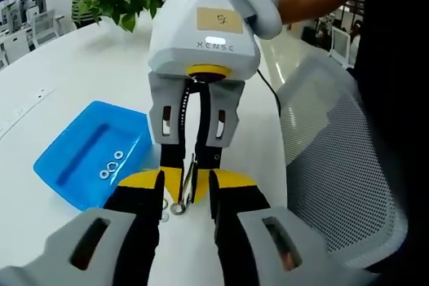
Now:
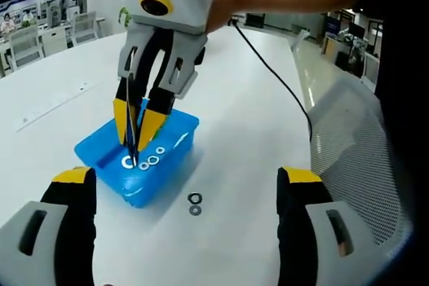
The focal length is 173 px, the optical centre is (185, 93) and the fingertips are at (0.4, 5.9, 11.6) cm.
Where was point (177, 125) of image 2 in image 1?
[132, 125]
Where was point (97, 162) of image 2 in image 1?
[57, 178]
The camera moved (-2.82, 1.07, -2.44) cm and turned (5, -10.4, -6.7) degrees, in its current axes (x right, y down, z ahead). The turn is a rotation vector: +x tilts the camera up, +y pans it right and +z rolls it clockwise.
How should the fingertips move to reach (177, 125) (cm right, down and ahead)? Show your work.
In image 1: (132, 125)
Lens distortion: too large to triangulate
Depth: about 30.1 cm
Right of the camera = (x - centre x) * depth / focal length = (177 - 185) * 30.1 / 173 = -1.4 cm
Down from the camera = (y - centre y) * depth / focal length = (125 - 93) * 30.1 / 173 = 5.6 cm
Offset = (right, down, depth) - fingertips = (-1.4, 5.6, 30.1) - (0.4, 5.9, 11.6) = (-1.8, -0.3, 18.5) cm
Would closing now pinch that exact spot? no
